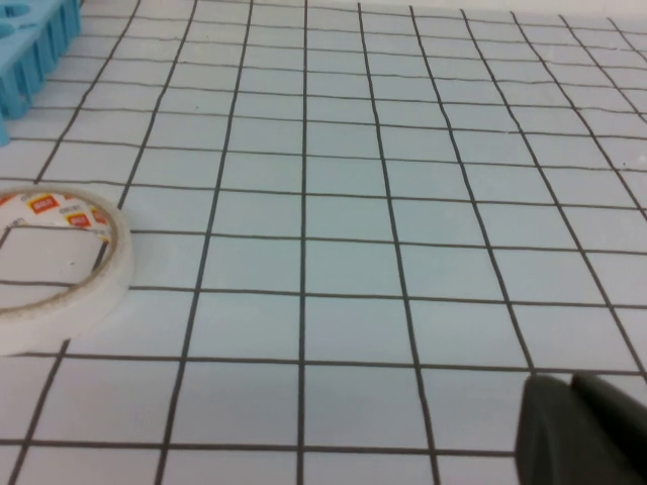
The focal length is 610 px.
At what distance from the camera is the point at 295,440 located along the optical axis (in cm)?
22.7

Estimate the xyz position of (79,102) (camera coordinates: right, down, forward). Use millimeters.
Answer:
(-153, -96, 401)

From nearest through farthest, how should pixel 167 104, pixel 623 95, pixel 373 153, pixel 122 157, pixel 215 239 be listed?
pixel 215 239 < pixel 122 157 < pixel 373 153 < pixel 167 104 < pixel 623 95

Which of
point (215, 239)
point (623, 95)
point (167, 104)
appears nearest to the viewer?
point (215, 239)

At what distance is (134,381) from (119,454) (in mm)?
31

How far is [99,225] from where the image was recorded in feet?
0.987

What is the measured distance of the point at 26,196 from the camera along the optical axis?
30.0 cm

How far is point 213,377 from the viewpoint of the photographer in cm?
24.5

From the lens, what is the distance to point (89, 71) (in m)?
0.434

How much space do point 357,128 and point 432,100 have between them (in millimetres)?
72

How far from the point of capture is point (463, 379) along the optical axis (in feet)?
0.833

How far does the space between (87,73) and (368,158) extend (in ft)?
0.692

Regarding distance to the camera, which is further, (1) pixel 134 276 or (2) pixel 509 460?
(1) pixel 134 276

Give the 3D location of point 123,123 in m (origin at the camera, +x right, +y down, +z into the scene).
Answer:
(-0.120, -0.079, 0.385)

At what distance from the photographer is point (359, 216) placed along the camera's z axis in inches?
13.07

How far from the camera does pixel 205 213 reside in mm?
324

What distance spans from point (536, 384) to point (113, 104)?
0.359m

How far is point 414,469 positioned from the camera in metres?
0.222

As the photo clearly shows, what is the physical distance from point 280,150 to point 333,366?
16.8cm

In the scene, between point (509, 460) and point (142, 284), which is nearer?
point (509, 460)

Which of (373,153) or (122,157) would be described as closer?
(122,157)

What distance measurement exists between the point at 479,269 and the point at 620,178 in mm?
140

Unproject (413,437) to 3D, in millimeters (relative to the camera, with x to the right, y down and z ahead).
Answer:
(37, 71, 232)
